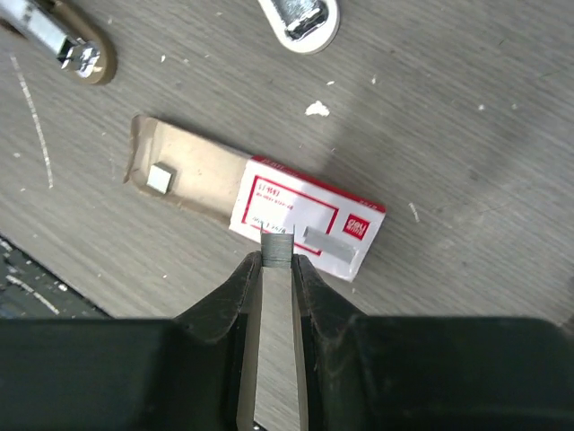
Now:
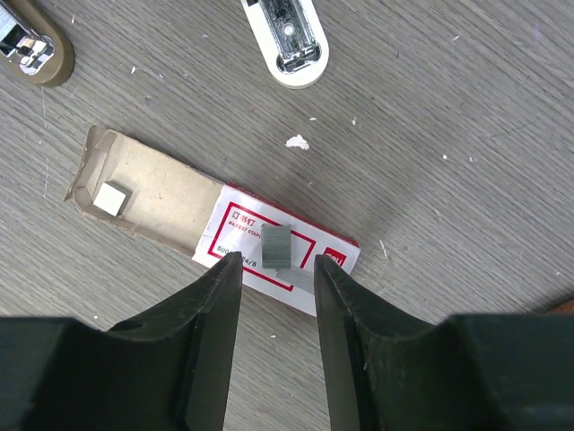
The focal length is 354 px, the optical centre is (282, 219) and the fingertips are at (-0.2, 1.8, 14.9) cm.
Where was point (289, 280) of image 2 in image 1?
[316, 246]
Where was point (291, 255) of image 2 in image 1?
[316, 222]
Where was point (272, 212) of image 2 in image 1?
[295, 182]
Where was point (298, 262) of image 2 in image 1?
[323, 229]
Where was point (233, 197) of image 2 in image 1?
[258, 171]
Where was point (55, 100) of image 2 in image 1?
[108, 95]
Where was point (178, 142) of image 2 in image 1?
[209, 121]
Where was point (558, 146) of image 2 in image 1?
out of view
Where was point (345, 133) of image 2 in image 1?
[365, 94]
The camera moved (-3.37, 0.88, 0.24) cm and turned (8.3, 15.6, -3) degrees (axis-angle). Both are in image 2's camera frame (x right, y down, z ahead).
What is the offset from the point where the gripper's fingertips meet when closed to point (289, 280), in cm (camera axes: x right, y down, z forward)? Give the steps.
In image 1: (316, 246)
Lens distortion: small
Without the rotation = (316, 246) rotated by (-8.3, -15.6, 3) degrees = (215, 299)
Disparity in x = 215 − 289 = -74 px
Pixels from centre = 215 − 282 = -67 px
Depth = (focal length × move right − pixels from centre × move ahead) ÷ disparity = (354 × (-3.37) − (-67) × 0.24) ÷ (-74) = (-1192.98 − (-16.08)) ÷ (-74) = -1176.9 ÷ (-74) = 15.9 cm
Right of the camera = (x − centre x) × depth ÷ focal length = (289 − 282) × 15.9 ÷ 354 = 0.3 cm
Down from the camera = (y − centre y) × depth ÷ focal length = (280 − 219) × 15.9 ÷ 354 = 2.7 cm
Offset = (right, down, depth) − fingertips = (0.3, 2.7, 15.9) − (-0.2, 1.8, 14.9) = (0.5, 0.9, 1.0) cm
Is that point where the fingertips would close? maybe
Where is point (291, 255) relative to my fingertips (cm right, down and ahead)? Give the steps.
In image 1: (316, 222)
Lens distortion: small
Without the rotation = (316, 222) rotated by (-8.3, -15.6, 3) degrees = (217, 274)
Disparity in x = 217 − 291 = -74 px
Pixels from centre = 217 − 282 = -65 px
Depth = (focal length × move right − pixels from centre × move ahead) ÷ disparity = (354 × (-3.37) − (-65) × 0.24) ÷ (-74) = (-1192.98 − (-15.6)) ÷ (-74) = -1177.38 ÷ (-74) = 15.9 cm
Right of the camera = (x − centre x) × depth ÷ focal length = (291 − 282) × 15.9 ÷ 354 = 0.4 cm
Down from the camera = (y − centre y) × depth ÷ focal length = (255 − 219) × 15.9 ÷ 354 = 1.6 cm
Offset = (right, down, depth) − fingertips = (0.4, 1.6, 15.9) − (-0.2, 1.8, 14.9) = (0.6, -0.2, 1.0) cm
Is that point where the fingertips would close? maybe
